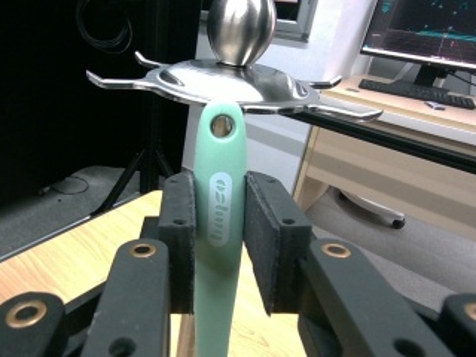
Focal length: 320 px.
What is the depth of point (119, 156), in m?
2.077
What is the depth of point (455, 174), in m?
1.174
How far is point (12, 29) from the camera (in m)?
1.281
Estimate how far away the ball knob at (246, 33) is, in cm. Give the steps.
True span ≈ 3.0 cm
Endpoints: (207, 33), (272, 33)
Apparent span = 272 - 207 = 65 px
Distance = focal length * true span / apparent span = 320 * 3.0 / 65 = 14.8 cm
